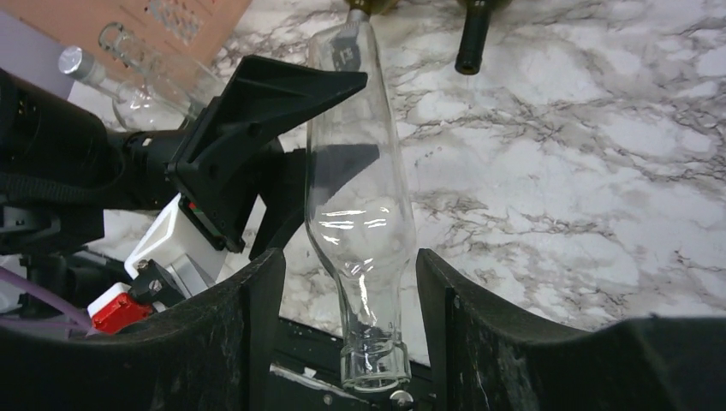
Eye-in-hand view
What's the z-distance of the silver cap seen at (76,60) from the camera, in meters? 0.38 meters.
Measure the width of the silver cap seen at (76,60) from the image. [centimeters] 4 centimeters.
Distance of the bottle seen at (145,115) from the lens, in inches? 18 inches.
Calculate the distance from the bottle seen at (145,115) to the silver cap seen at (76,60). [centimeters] 9 centimeters.
